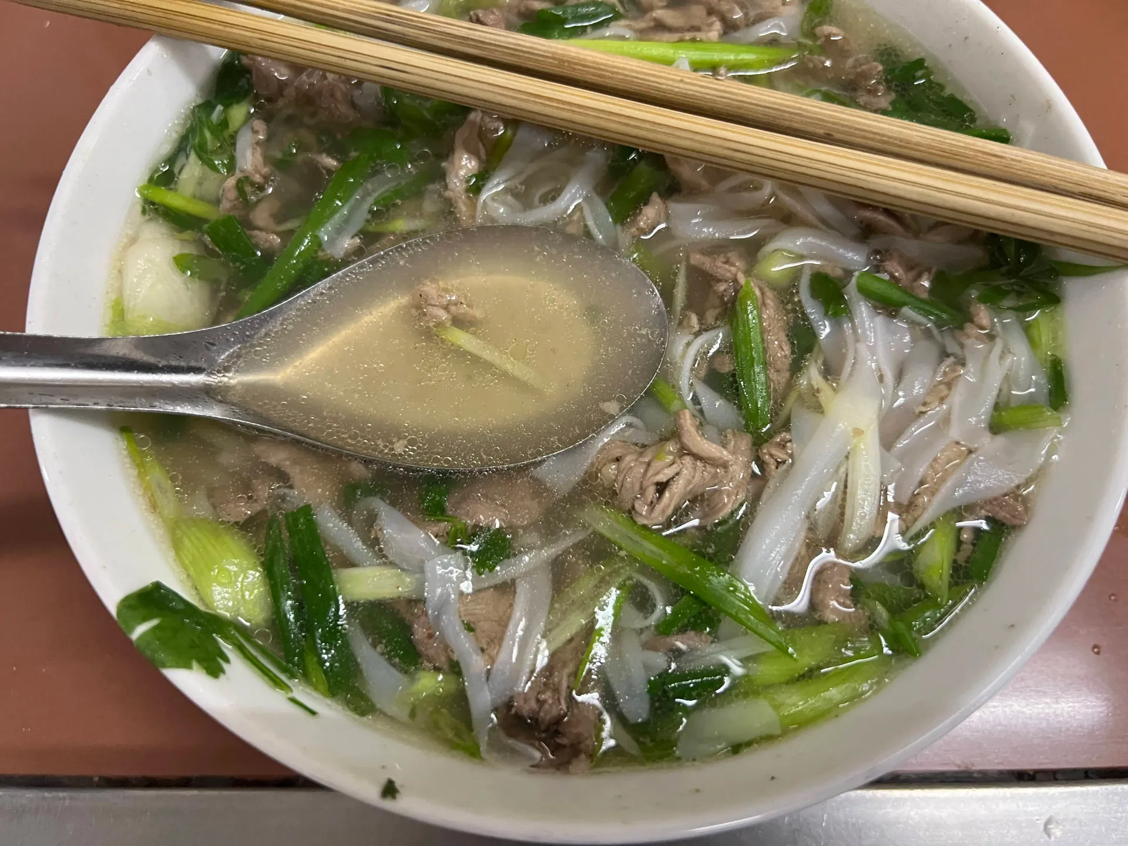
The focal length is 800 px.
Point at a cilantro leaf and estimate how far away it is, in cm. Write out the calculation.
Position in the image: (190, 634)
Edge pixels: (117, 605), (291, 688)
Size in pixels = √((291 − 117)² + (688 − 605)²) = 193 px
True size ≈ 3.0 cm
Depth = focal length × true size ÷ size in pixels = 800 × 3.0 ÷ 193 = 12.4 cm
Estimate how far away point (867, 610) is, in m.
0.14
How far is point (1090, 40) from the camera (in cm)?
18.9
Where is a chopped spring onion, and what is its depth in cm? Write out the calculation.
Position in the image: (697, 54)
Edge pixels: (573, 43), (794, 59)
Size in pixels = √((794 − 573)² + (59 − 43)²) = 222 px
True size ≈ 4.7 cm
Depth = focal length × true size ÷ size in pixels = 800 × 4.7 ÷ 222 = 16.9 cm
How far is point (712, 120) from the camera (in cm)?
13.1
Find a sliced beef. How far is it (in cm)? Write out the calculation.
Position in the image: (678, 474)
Edge pixels: (598, 479), (750, 468)
Size in pixels = √((750 − 598)² + (479 − 468)²) = 152 px
True size ≈ 2.7 cm
Depth = focal length × true size ÷ size in pixels = 800 × 2.7 ÷ 152 = 14.2 cm
